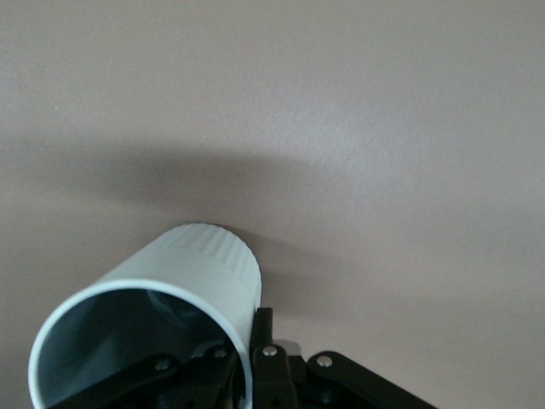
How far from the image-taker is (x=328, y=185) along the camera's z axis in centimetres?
20.0

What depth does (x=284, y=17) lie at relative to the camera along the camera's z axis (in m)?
0.184

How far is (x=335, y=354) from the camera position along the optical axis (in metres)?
0.111

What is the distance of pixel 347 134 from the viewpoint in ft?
0.641

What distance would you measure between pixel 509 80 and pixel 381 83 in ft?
0.248

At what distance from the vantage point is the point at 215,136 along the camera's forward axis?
19.5cm

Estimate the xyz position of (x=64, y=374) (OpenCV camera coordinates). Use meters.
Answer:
(-0.086, 0.069, 0.134)

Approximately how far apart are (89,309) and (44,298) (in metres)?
0.091

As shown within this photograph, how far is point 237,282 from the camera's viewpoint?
15.1cm

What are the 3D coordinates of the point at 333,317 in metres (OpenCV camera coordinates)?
(0.038, 0.073, 0.214)

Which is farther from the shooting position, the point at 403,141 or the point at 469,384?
the point at 469,384

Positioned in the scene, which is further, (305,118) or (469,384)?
(469,384)

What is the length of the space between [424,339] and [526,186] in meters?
0.117

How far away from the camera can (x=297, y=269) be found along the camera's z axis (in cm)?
20.8

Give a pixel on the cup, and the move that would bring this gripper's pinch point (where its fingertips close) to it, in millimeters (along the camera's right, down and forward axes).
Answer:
(183, 281), offset (-23, -31, -40)

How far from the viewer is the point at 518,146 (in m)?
0.198

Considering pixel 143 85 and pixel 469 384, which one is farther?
pixel 469 384

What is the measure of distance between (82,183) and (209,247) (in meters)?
0.097
